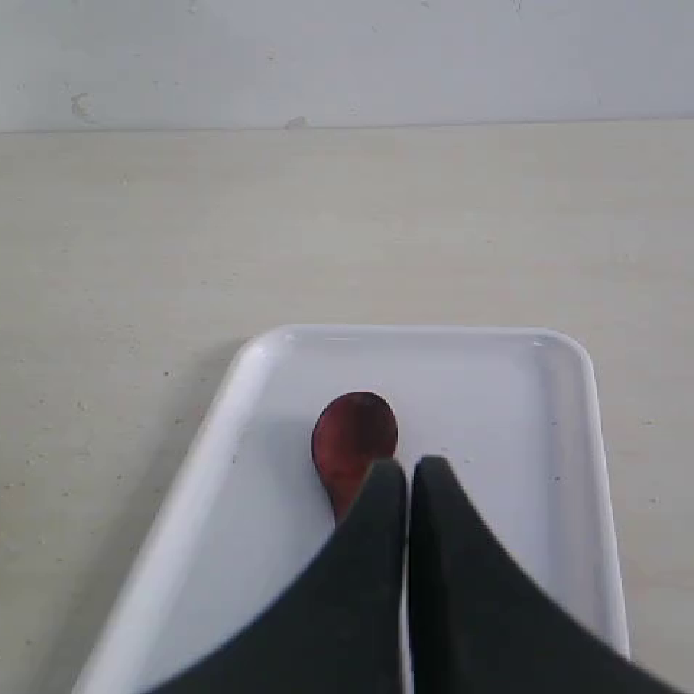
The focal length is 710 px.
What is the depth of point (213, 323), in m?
0.451
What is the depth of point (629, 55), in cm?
63.4
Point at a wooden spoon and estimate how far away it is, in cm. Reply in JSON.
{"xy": [353, 438], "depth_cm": 33.7}
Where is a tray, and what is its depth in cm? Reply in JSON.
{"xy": [532, 421], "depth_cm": 36.4}
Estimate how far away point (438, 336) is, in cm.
41.6
